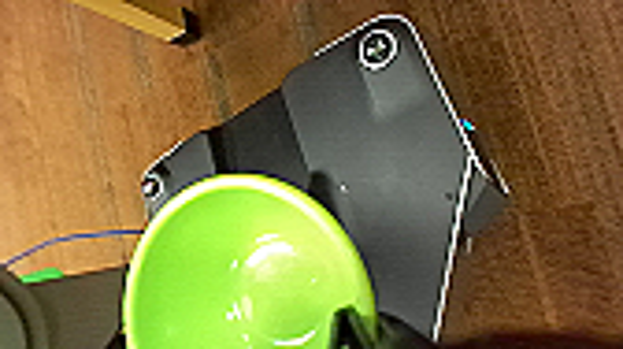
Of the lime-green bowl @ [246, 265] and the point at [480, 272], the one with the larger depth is the point at [480, 272].
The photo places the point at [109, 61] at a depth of 123.6 centimetres.
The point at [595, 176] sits 59.3 centimetres from the camera.
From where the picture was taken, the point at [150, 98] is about 113.5 centimetres away.
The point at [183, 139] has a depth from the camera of 107.2 centimetres.
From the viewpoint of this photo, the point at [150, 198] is 71.6 centimetres away.
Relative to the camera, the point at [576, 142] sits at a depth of 60.3 centimetres.
